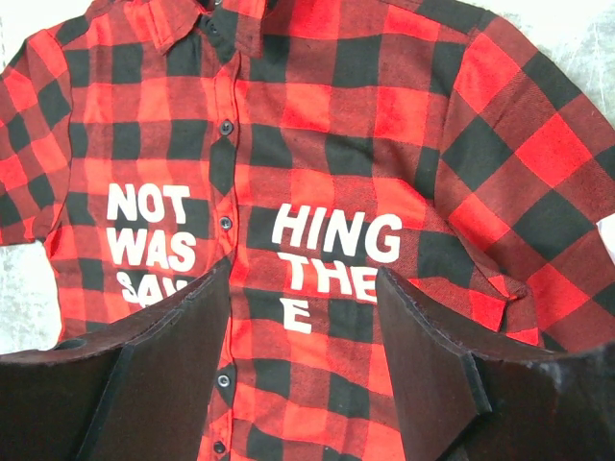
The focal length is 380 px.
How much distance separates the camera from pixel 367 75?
27.7cm

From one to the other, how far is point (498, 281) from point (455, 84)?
0.14 meters

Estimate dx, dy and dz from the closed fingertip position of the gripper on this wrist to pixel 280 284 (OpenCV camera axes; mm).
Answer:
(-25, 30, 177)

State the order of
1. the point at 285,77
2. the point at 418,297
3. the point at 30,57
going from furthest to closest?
the point at 30,57
the point at 285,77
the point at 418,297

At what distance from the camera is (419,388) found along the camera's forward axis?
0.284 ft

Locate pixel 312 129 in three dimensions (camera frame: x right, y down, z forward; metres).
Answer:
(-0.002, -0.078, 0.295)

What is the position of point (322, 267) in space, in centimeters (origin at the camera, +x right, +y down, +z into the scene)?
(0.6, 3.2, 30.8)

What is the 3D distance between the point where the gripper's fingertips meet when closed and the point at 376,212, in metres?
0.15

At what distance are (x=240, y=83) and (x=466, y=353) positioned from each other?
0.991 ft

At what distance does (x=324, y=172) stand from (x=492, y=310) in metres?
0.16

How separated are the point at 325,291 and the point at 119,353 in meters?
0.25

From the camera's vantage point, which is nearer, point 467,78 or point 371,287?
point 467,78

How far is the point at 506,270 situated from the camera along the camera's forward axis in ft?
0.86

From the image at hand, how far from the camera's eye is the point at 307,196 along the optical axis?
31.2 centimetres

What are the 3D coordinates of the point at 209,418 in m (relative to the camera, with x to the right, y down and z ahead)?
(-0.110, 0.197, 0.388)

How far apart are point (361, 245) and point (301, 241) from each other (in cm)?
5.2

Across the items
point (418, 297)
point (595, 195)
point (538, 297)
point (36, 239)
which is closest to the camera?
point (418, 297)

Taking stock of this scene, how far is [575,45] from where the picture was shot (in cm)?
23.8

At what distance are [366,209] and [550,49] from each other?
0.16 metres

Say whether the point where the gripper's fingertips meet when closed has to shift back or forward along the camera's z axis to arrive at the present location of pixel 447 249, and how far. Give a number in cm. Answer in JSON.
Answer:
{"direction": "forward", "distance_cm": 10.2}

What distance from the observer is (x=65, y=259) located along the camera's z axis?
0.43m

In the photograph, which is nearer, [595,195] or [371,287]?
[595,195]

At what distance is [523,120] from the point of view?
24.9 cm

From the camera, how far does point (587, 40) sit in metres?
0.23

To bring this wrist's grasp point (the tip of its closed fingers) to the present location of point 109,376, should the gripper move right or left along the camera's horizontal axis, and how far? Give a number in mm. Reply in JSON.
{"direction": "left", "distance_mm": 30}

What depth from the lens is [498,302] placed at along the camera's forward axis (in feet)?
0.80

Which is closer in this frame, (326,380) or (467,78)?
(467,78)
